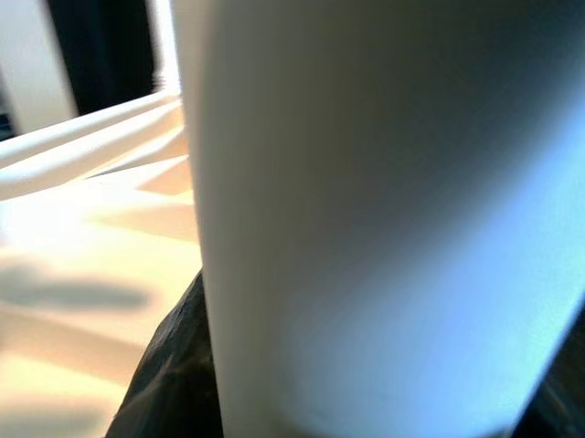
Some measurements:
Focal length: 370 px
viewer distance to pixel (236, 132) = 6.1 centimetres.
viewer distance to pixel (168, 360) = 6.2 centimetres.
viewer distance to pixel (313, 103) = 5.3 centimetres.
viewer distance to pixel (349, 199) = 5.4 centimetres.
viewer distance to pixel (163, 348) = 6.5 centimetres.
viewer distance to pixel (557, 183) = 5.1 centimetres.
